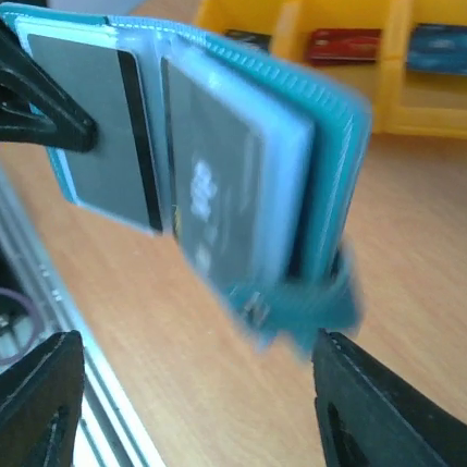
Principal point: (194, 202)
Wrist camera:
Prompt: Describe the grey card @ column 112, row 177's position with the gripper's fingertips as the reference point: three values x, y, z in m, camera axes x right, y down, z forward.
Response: (-0.037, -0.045, 0.094)

